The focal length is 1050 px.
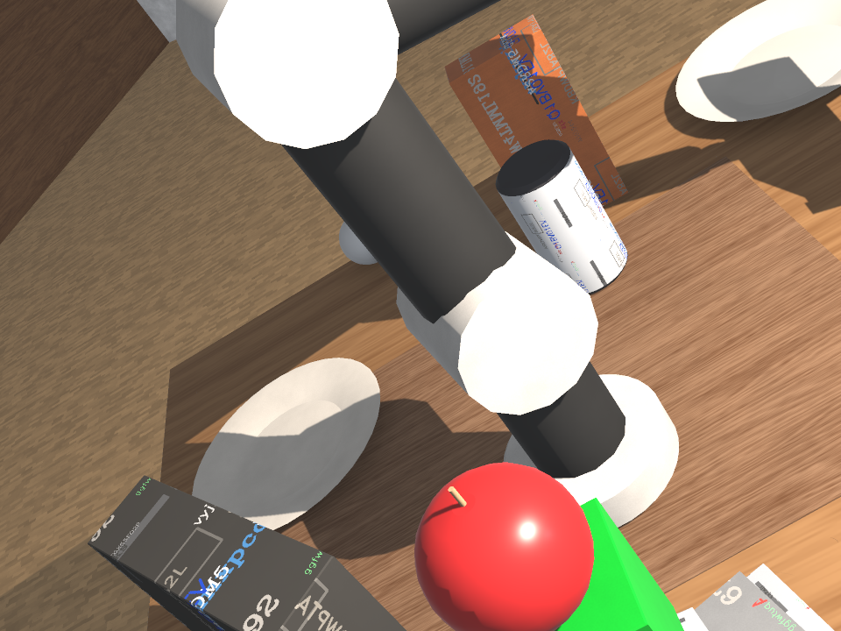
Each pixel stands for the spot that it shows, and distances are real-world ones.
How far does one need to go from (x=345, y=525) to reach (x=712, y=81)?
0.542 meters

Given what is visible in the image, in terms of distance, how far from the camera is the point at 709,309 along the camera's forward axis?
0.791 metres

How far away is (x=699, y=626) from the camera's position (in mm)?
505

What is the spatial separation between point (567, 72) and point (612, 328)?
1.978 metres

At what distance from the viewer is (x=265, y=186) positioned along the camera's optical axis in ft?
10.538

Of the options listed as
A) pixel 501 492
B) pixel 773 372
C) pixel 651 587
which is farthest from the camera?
pixel 773 372

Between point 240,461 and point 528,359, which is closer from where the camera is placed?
point 528,359

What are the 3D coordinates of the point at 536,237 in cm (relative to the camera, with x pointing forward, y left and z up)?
(84.8, -9.4, 6.3)

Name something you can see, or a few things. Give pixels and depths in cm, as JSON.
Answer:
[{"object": "can", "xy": [561, 214], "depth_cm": 82.6}]

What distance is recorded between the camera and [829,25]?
3.183 feet

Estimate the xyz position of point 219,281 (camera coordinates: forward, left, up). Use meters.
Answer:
(2.901, 0.557, 0.093)

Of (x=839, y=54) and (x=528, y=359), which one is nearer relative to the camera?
(x=528, y=359)

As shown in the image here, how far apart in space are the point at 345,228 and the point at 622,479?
500 millimetres

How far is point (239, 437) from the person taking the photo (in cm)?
98.9

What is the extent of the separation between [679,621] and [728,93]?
613 millimetres

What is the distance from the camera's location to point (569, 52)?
2.767 m

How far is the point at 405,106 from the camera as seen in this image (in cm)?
55.3

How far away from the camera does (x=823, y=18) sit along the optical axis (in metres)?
0.980
